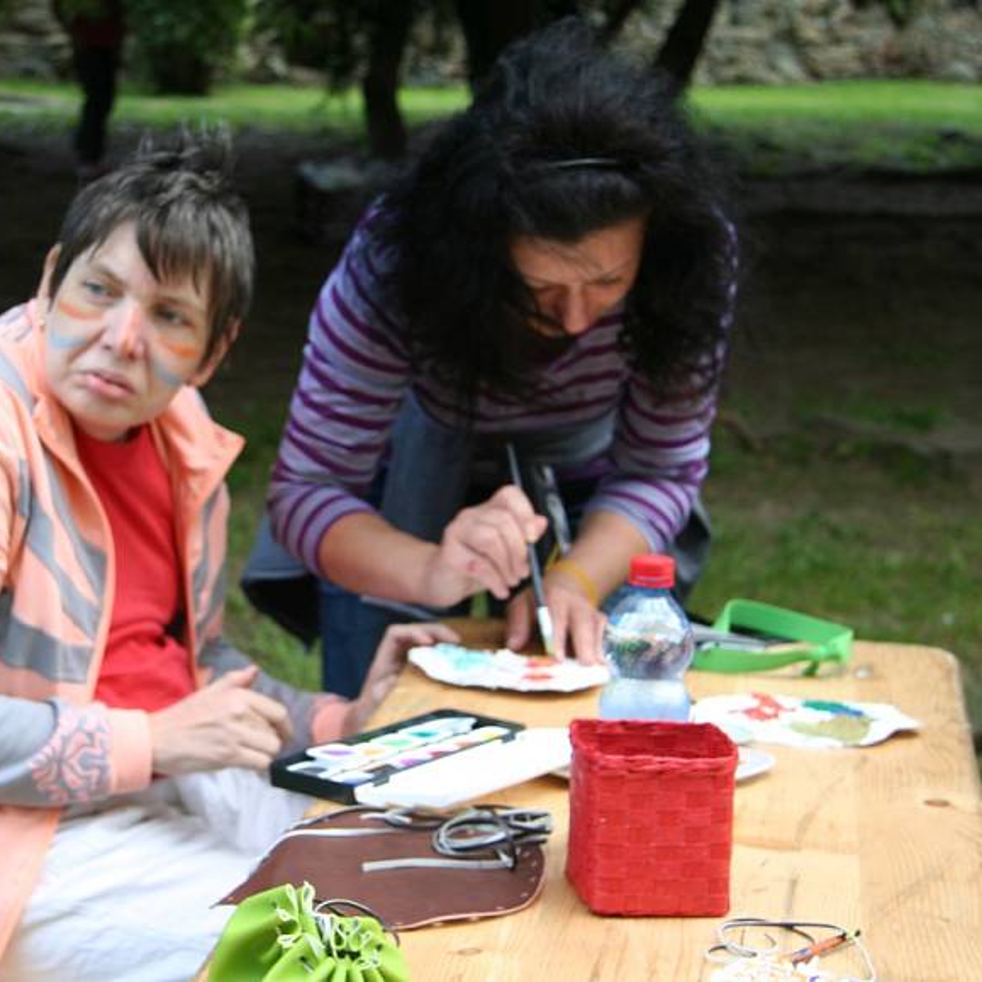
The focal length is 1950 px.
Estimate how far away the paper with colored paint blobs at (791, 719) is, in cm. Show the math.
Edge pixels: (691, 714), (917, 729)
Physical span ≈ 27.6 cm
Apparent span = √((917 − 691)² + (729 − 714)²) = 226 px
Depth = focal length × physical span ÷ apparent span = 1950 × 27.6 ÷ 226 = 238.1 cm
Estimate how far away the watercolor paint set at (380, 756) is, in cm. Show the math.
Edge pixels: (285, 790), (511, 721)
Physical span ≈ 25.6 cm
Apparent span = √((511 − 285)² + (790 − 721)²) = 236 px
Depth = focal length × physical span ÷ apparent span = 1950 × 25.6 ÷ 236 = 211.5 cm
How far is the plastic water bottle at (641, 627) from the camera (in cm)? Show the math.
Edge pixels: (654, 553), (643, 720)
Physical span ≈ 19.7 cm
Apparent span = √((654 − 643)² + (720 − 553)²) = 167 px
Depth = focal length × physical span ÷ apparent span = 1950 × 19.7 ÷ 167 = 230.0 cm
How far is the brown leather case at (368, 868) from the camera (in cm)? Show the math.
Edge pixels: (232, 891), (540, 889)
Physical span ≈ 28.8 cm
Apparent span = √((540 − 232)² + (891 − 889)²) = 308 px
Depth = focal length × physical span ÷ apparent span = 1950 × 28.8 ÷ 308 = 182.3 cm
